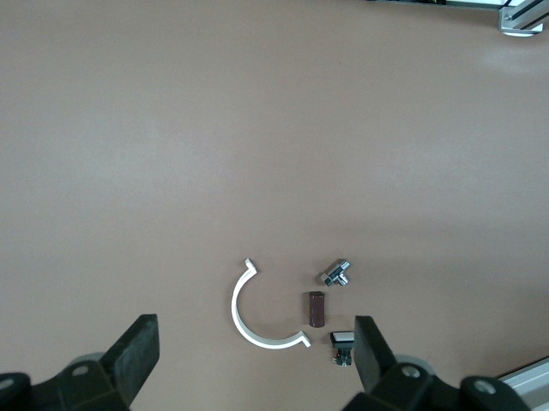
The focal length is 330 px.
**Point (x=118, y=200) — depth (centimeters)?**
Its depth is about 60.1 cm.

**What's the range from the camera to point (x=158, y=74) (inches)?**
23.2 in or so.

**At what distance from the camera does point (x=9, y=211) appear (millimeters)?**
The depth is 591 mm.

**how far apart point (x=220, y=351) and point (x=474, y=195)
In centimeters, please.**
That's roughly 57.4 cm.

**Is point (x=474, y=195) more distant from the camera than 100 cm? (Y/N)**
N

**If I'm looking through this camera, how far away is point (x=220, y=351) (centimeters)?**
Depth: 62.9 cm.

